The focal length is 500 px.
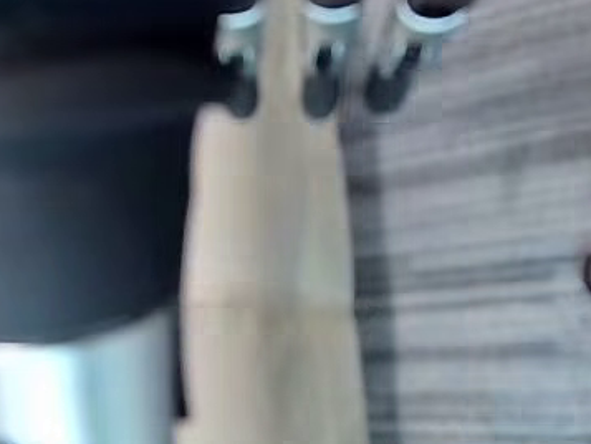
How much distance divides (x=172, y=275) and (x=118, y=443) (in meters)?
0.025

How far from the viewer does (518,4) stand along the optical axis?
63.6 centimetres

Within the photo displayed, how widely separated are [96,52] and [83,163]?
0.035ft

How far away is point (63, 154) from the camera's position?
4.6 centimetres

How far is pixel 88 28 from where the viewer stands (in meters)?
0.043

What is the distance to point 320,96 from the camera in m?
0.156

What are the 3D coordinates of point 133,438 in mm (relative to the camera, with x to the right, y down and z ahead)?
(-22, 29, 65)

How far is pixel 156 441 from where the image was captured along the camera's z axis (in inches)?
2.70

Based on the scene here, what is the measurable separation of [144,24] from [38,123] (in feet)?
0.044

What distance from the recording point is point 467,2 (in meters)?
0.116

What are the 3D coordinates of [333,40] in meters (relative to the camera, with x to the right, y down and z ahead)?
(0.010, -0.049, 0.136)

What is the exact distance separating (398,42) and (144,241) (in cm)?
10.4

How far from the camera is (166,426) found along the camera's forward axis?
0.070 meters

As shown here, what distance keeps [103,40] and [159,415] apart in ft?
0.162

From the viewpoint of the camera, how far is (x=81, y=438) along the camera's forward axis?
62 mm

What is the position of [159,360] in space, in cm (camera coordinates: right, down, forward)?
(-1.8, 1.8, 6.3)

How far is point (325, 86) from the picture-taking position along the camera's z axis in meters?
0.153
